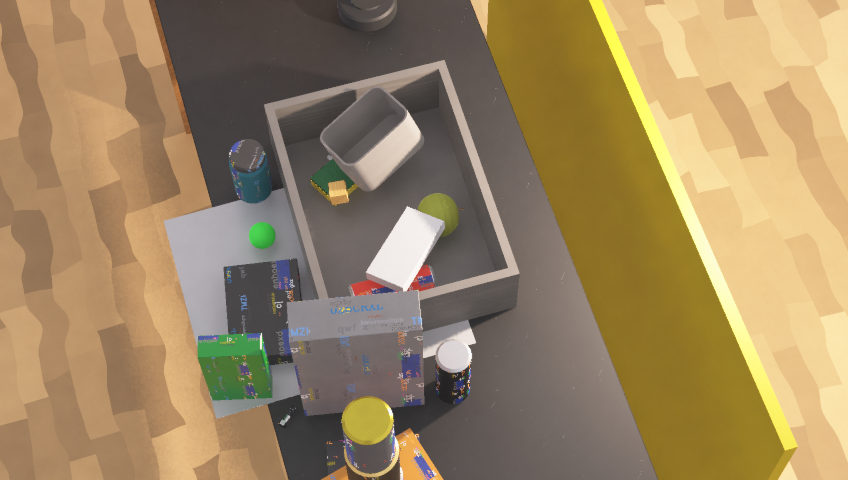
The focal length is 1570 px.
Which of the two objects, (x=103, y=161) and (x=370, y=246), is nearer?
(x=370, y=246)

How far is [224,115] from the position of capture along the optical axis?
8.622 ft

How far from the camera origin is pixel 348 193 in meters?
2.542

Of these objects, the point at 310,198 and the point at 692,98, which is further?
the point at 692,98

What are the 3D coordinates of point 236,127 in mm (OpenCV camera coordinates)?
(-313, -188, 2617)

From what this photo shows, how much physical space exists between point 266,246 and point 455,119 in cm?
36.2

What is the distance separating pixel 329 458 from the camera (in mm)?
2340

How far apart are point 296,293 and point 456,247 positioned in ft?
0.886

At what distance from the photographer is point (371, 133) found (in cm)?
254.9

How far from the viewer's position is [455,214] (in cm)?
247.2

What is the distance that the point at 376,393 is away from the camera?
91.62 inches

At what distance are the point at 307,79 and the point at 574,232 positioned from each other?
768mm

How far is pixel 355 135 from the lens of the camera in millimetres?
2535

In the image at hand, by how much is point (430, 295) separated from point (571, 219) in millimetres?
892

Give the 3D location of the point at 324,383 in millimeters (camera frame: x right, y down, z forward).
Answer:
(-144, 208, 2272)

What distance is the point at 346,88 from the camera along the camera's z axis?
8.224ft

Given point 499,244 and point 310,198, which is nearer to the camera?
point 499,244

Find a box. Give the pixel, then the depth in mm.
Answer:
(405, 250), 2416 mm
